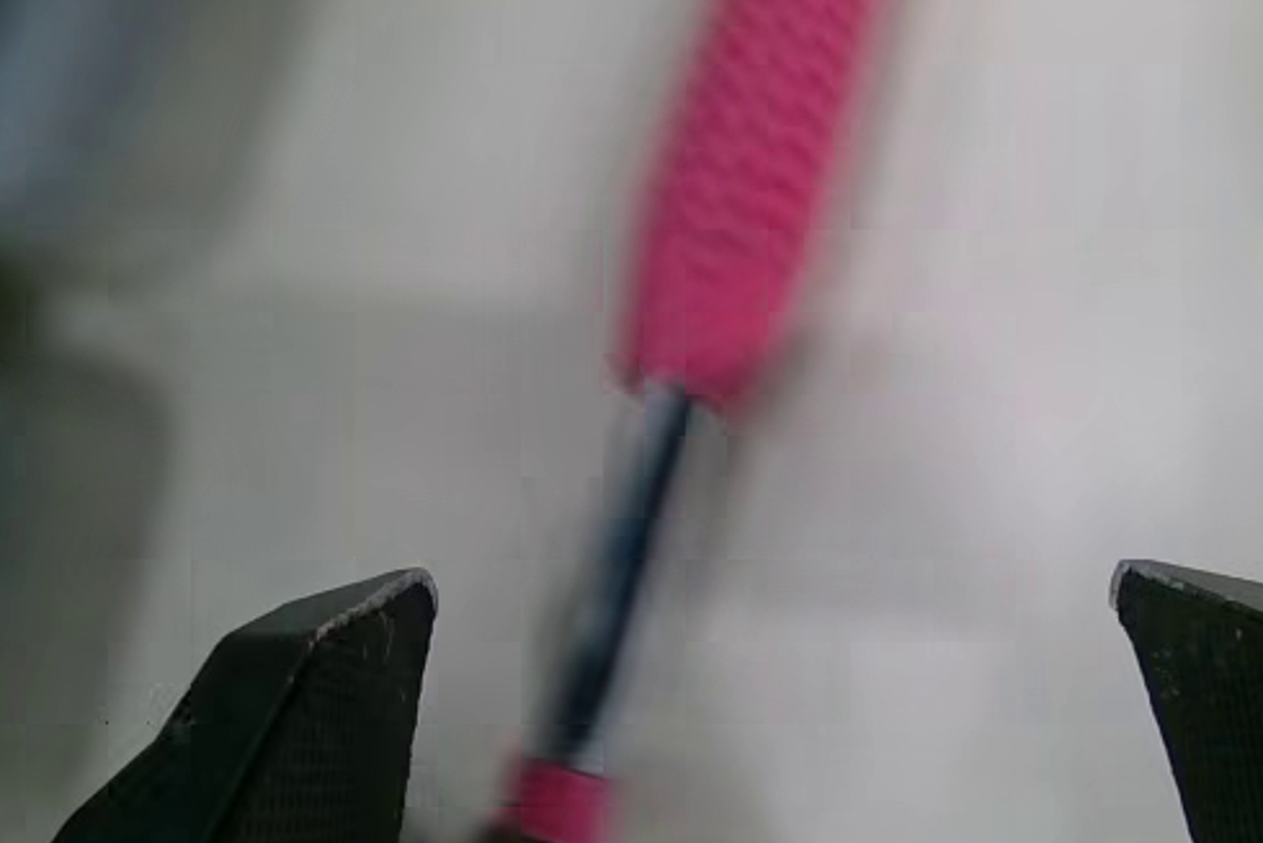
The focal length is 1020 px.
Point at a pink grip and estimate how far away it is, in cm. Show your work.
Location: (769, 86)
Edges: (677, 116), (828, 159)
Apparent size = √((828 - 677)² + (159 - 116)²) = 157 px
Actual size ≈ 2.0 cm
Distance from the camera = focal length · actual size / apparent size = 1020 · 2.0 / 157 = 13.0 cm
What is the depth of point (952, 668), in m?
0.121
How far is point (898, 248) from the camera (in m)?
0.129
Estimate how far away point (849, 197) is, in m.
0.130
